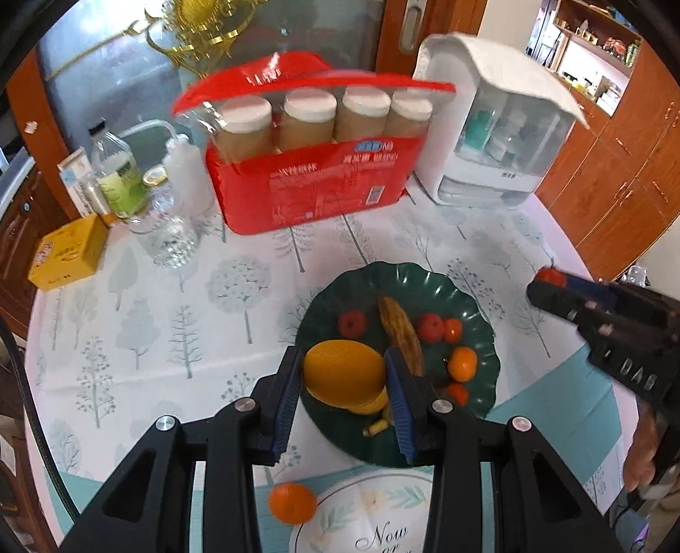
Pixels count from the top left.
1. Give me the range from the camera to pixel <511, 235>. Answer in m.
0.437 m, roughly.
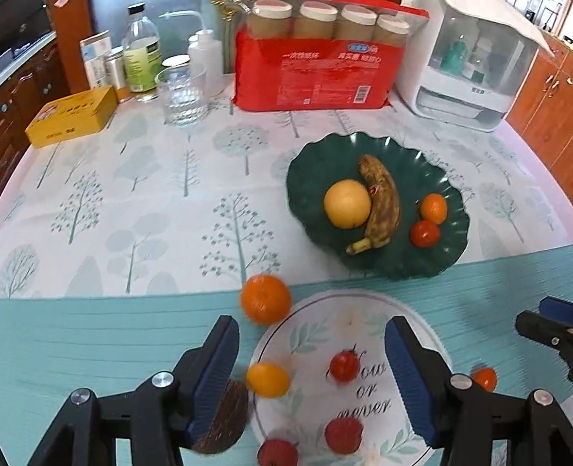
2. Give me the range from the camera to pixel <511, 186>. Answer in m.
0.438 m, roughly.
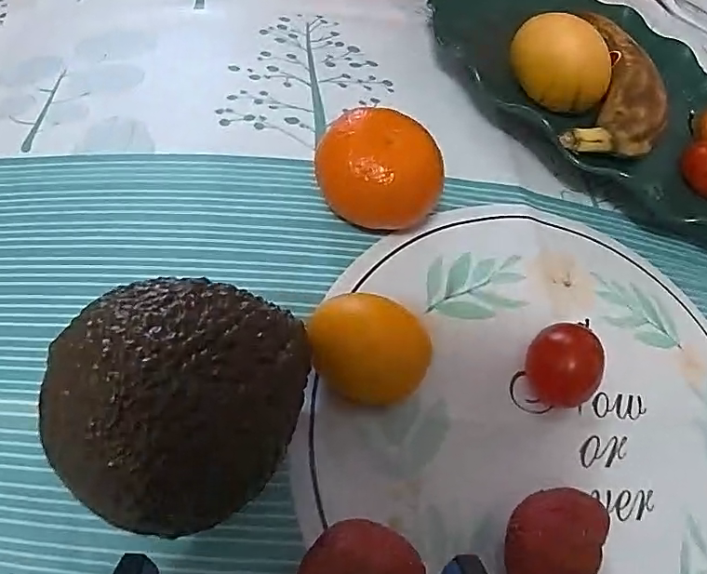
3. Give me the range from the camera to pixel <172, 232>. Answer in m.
0.201 m, roughly.
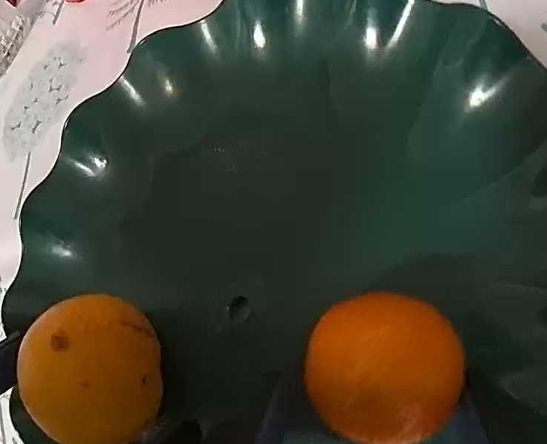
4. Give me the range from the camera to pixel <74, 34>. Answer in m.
0.274 m, roughly.
